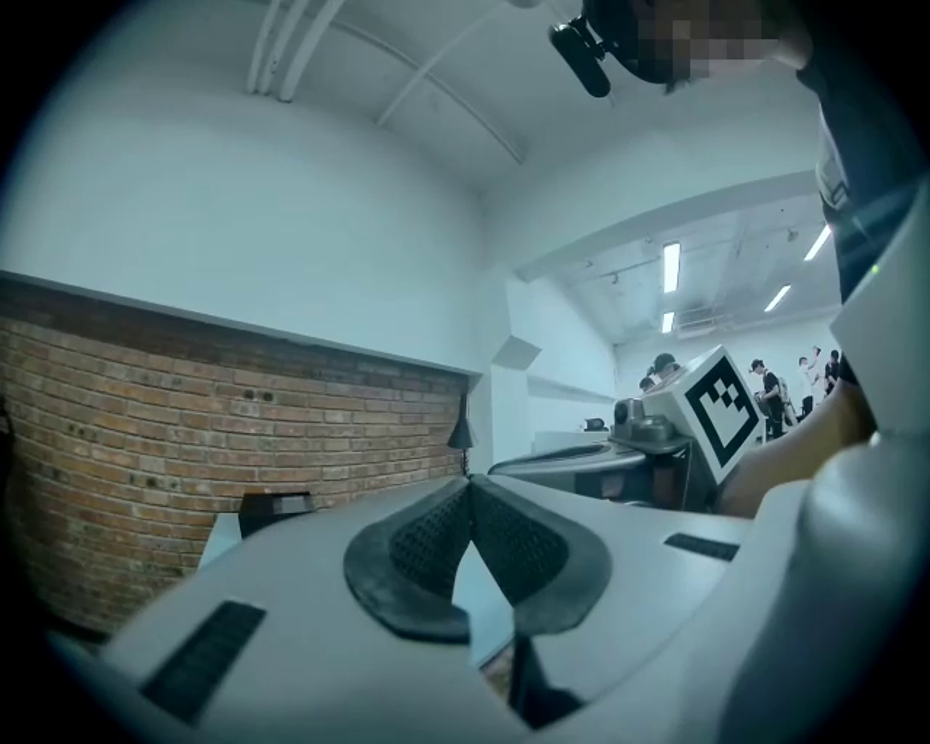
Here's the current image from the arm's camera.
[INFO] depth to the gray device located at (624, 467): 11.3 cm.
